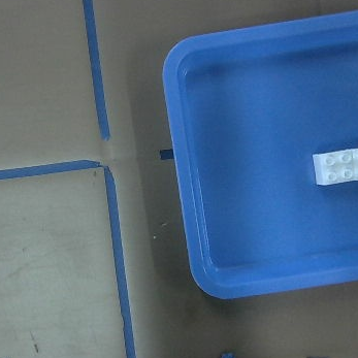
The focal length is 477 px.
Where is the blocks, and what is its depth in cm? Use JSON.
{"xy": [347, 164], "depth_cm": 48.4}
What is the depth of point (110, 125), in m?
0.506
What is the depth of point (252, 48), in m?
0.484
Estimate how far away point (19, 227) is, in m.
0.517
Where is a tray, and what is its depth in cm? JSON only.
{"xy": [285, 284], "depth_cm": 48.5}
